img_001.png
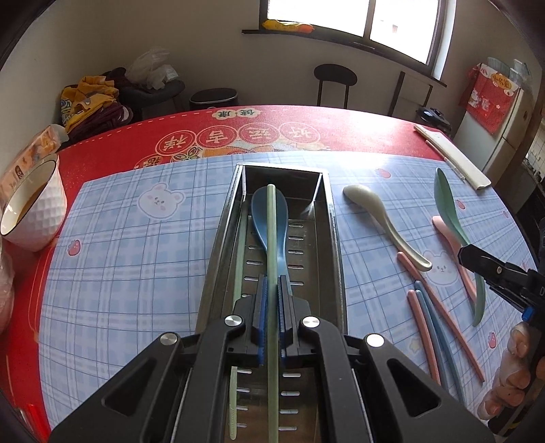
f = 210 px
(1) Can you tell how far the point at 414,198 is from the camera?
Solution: 26.2 centimeters
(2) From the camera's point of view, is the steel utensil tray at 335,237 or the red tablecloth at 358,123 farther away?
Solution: The red tablecloth
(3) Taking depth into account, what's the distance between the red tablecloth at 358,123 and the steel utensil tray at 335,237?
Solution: 37.2 centimeters
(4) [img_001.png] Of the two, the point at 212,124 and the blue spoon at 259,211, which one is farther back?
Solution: The point at 212,124
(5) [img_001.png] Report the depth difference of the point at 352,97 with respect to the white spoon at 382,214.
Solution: 84.6 centimeters
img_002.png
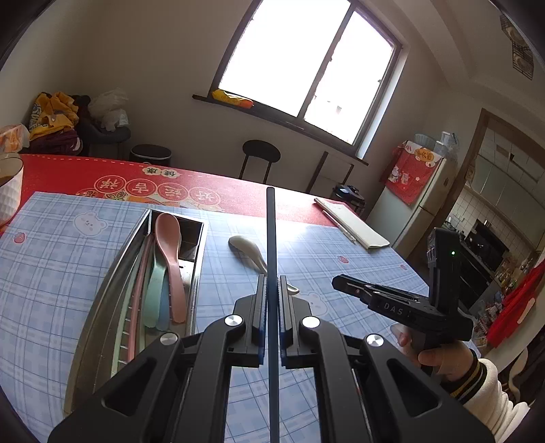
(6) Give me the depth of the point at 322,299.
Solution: 30.7 centimeters
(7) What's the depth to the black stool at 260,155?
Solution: 125.2 centimeters
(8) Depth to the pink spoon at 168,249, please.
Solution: 23.7 centimeters
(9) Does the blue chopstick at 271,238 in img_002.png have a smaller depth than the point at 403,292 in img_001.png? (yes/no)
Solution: Yes
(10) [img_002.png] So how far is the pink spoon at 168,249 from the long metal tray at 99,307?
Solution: 12.2 centimeters
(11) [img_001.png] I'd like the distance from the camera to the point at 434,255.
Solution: 20.2 centimeters
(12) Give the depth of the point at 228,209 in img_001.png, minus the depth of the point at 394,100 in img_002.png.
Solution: -125.5 centimeters
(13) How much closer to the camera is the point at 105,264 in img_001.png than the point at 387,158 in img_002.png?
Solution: 160.8 centimeters
